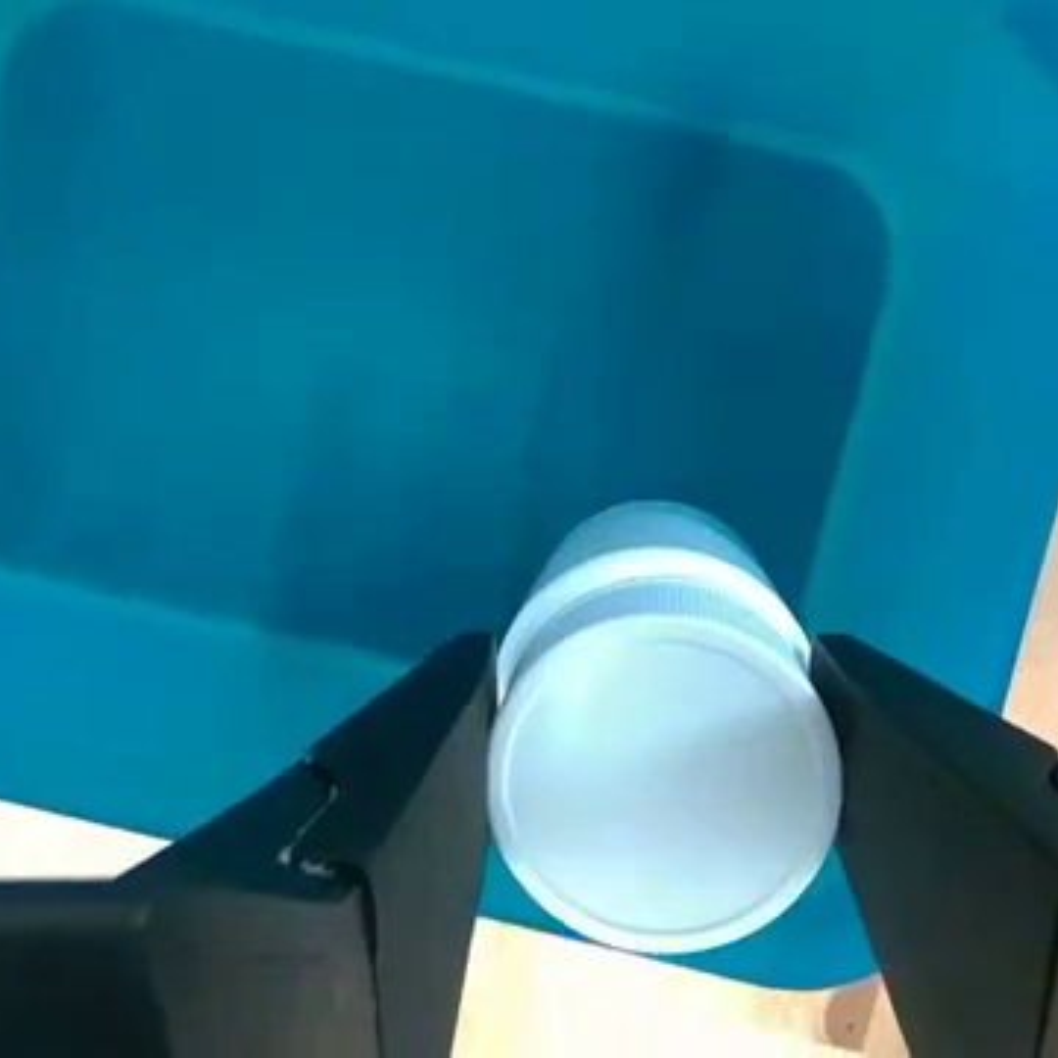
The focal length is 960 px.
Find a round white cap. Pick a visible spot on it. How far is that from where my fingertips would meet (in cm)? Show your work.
Where the fingertips would meet: pixel (675, 689), depth ≈ 10.9 cm
Round white cap: pixel (662, 739), depth ≈ 9.6 cm
Ahead = object depth − fingertip depth = 9.6 − 10.9 = -1.3 cm
Right of the fingertips ≈ -0.2 cm
Down from the fingertips ≈ 0.3 cm
Distance = √(ahead² + right² + down²) = √((-1.3)² + (-0.2)² + 0.3²) = 1.3 cm
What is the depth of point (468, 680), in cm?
9.2
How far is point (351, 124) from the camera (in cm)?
17.4
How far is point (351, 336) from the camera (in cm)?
17.8
